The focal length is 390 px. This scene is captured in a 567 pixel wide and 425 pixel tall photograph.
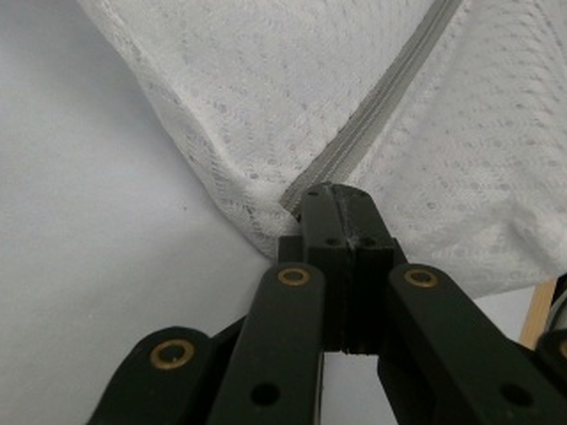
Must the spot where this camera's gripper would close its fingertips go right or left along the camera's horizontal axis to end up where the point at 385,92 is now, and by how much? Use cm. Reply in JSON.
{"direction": "right", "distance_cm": 2.5}

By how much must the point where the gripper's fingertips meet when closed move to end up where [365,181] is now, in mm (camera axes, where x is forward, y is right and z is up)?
(5, 12, 11)

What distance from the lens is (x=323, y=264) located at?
0.253ft

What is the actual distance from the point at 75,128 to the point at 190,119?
3.0 centimetres

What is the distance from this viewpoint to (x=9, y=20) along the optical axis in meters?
0.094

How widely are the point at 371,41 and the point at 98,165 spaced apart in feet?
0.357

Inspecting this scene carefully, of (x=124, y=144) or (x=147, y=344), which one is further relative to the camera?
(x=124, y=144)

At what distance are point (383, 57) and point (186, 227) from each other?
104 mm

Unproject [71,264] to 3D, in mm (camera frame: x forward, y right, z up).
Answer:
(87, -47, -12)

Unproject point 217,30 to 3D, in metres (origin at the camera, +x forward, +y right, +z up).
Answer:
(0.101, -0.017, 0.048)

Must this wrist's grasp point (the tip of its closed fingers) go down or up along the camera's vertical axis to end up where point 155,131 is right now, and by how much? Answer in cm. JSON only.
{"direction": "up", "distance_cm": 2.2}

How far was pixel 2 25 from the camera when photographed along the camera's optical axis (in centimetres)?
9.3

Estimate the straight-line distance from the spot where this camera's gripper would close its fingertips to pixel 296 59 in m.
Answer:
0.050

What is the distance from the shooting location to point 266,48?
0.362 feet

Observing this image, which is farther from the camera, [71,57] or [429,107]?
[429,107]

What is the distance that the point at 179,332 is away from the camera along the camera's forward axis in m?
0.062

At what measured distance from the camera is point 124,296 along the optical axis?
9.0 centimetres

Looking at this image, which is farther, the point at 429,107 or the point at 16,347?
the point at 429,107

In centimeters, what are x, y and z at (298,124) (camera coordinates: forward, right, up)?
(11.0, 0.4, 2.5)

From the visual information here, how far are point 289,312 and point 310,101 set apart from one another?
0.244 feet

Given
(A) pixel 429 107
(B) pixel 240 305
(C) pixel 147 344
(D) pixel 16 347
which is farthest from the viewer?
(A) pixel 429 107

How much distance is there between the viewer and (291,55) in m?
0.116

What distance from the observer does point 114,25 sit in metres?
0.083

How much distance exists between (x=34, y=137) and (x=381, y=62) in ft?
0.390

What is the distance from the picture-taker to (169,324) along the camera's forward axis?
9.2cm

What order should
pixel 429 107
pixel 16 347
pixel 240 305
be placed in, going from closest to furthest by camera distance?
pixel 16 347, pixel 240 305, pixel 429 107
